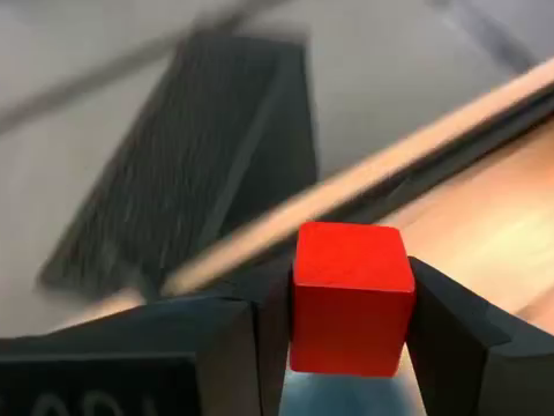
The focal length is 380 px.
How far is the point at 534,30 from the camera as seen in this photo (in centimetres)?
138.4

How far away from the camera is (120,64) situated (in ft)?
5.441

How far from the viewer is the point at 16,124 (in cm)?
160.4

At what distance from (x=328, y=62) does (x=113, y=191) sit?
1104mm

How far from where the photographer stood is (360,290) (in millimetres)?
86

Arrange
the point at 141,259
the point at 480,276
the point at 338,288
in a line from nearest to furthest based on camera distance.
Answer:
the point at 338,288
the point at 480,276
the point at 141,259

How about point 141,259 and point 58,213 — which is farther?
point 58,213

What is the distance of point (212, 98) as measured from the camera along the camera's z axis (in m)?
0.686

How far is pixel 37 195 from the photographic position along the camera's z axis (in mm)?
1437

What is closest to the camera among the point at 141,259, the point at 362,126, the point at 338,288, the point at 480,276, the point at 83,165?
the point at 338,288

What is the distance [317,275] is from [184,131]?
24.23 inches

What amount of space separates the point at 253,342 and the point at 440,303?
0.038 meters

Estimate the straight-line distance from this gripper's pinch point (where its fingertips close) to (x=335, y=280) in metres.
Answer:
0.020

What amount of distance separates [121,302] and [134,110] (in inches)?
56.47

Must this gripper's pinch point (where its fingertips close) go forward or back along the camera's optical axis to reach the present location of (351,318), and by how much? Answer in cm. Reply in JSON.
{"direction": "back", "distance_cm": 1.8}

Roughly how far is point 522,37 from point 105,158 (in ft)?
5.476

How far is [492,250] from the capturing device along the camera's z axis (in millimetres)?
233

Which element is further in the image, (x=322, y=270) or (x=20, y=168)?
(x=20, y=168)

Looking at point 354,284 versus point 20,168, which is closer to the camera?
point 354,284

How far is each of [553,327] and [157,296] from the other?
238 millimetres

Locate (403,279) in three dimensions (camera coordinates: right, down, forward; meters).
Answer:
(0.031, 0.017, 0.088)

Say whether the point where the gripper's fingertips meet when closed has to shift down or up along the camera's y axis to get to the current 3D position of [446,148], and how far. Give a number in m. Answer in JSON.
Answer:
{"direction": "up", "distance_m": 0.062}

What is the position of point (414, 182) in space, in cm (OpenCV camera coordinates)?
(9.5, -1.8, 24.9)

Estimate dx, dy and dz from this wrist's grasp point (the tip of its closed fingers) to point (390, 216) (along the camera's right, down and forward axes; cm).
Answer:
(5.9, -1.4, 14.6)

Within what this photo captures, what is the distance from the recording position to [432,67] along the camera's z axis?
1377 mm

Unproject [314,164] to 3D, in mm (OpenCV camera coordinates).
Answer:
(105, -118, 1027)

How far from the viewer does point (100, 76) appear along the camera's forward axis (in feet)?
5.395
